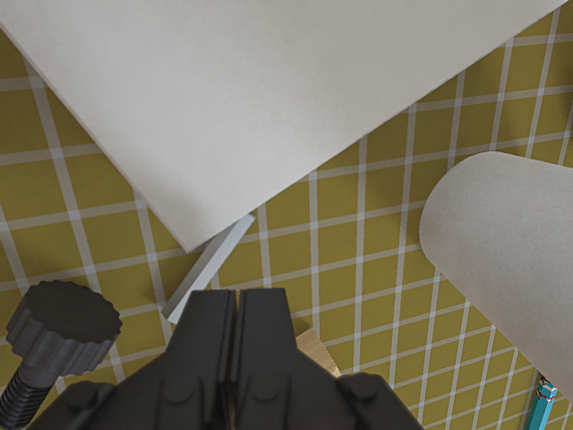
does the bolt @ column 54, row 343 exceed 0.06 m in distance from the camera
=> yes
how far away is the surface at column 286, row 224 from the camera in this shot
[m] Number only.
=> 0.130
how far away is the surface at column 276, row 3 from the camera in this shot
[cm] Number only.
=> 8.1
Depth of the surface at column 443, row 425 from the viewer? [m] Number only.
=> 0.200
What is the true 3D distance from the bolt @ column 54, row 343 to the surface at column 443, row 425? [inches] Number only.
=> 7.0
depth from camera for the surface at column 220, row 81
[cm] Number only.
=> 8.3
